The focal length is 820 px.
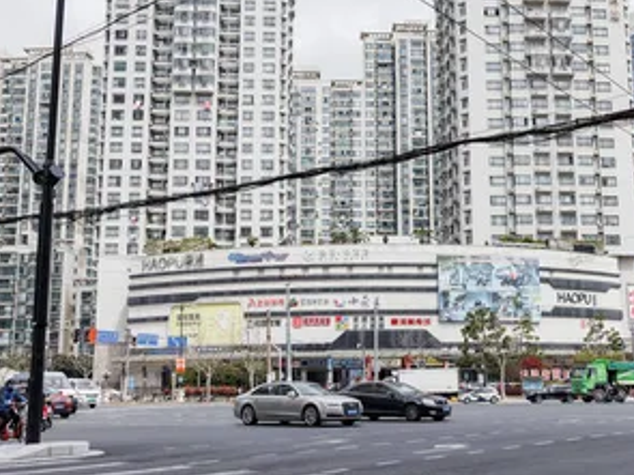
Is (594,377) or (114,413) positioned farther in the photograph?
(594,377)

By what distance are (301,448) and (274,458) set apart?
2715mm

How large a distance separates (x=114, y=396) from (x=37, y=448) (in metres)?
66.3

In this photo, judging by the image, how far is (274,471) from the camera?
12.5 meters

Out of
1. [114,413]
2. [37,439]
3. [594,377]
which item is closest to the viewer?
[37,439]

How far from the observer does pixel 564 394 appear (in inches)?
2653

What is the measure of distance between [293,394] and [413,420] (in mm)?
5643

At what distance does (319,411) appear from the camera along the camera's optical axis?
26207mm

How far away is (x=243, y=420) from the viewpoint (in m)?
28.0

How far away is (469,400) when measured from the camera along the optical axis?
63.1 m

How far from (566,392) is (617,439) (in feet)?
169

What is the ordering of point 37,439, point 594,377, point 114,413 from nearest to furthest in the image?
point 37,439 → point 114,413 → point 594,377

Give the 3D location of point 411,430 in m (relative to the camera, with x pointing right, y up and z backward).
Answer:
(2.75, -5.59, -23.70)

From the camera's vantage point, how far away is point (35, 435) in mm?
16149

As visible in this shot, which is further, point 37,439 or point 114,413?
point 114,413

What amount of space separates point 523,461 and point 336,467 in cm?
317

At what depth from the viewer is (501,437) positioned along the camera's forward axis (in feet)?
66.4

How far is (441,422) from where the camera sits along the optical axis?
29.3 m

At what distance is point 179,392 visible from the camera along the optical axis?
77.6 metres

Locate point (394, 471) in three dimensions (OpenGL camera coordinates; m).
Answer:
(1.16, -3.48, -12.23)

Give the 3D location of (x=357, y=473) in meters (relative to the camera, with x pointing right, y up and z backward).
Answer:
(0.61, -3.45, -12.03)

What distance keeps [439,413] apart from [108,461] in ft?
55.0
